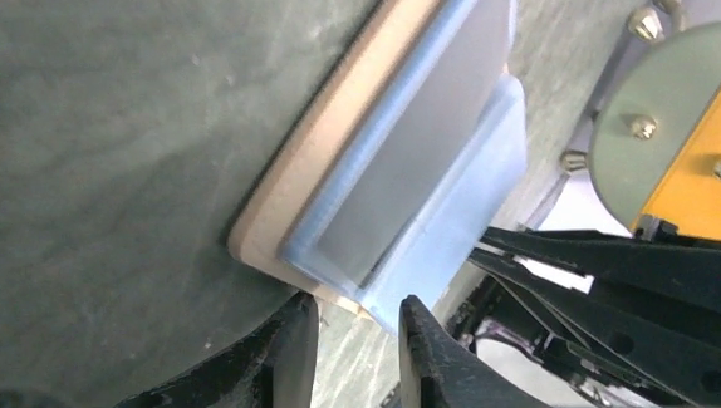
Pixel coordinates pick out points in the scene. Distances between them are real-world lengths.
Calculate the distance from the point at x=379, y=382 to the point at x=627, y=279.
Answer: Around 16.9 cm.
Calculate the distance from the point at x=256, y=310 to the point at x=336, y=67.
Answer: Around 6.2 cm.
Calculate the distance from the point at x=567, y=299 to the point at x=101, y=343.
Answer: Around 17.6 cm.
Depth-wise, which is further back, the point at x=256, y=310 or the point at x=567, y=299?
Answer: The point at x=567, y=299.
Is the point at x=101, y=343 farther from the camera than the point at x=379, y=382?
Answer: No.
Can you tell how far the point at x=111, y=62 is from the camera?
Answer: Around 6.7 cm.
Estimate how far from the lens the point at x=336, y=67 is.
Answer: Around 11.0 cm.
40 cm — is the point at x=627, y=279 closer than that to the camera?
Answer: Yes.
